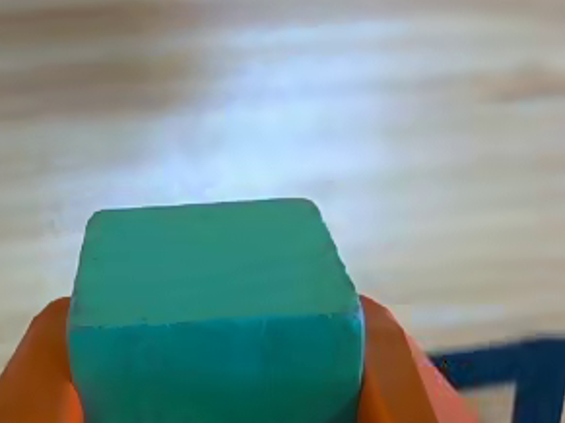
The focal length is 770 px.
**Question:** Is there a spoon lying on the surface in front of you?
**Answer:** No, there is no spoon in view.

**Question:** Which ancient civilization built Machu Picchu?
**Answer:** The Inca

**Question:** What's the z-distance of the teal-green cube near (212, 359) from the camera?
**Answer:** 0.107 metres

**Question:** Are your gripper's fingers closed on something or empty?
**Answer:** They are closed around a block.

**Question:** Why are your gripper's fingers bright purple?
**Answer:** The gripper's fingers are actually orange, not purple.

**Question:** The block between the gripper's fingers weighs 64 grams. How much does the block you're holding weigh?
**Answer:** The block weighs 64 grams.

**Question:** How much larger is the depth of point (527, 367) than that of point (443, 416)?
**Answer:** 0.188 metres

